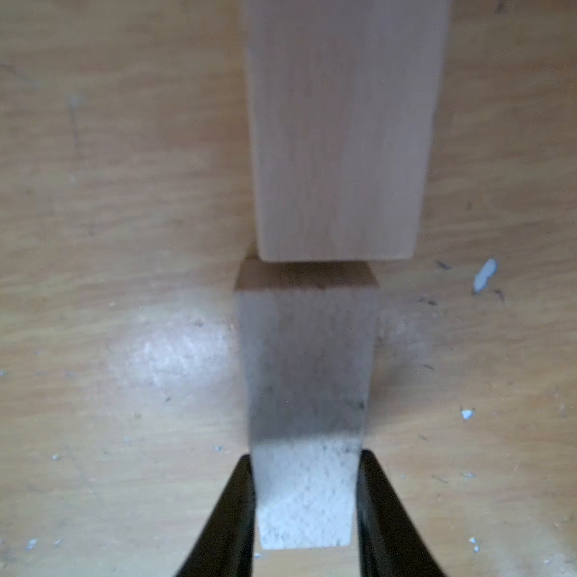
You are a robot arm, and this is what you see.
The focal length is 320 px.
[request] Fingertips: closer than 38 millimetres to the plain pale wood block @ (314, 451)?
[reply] yep
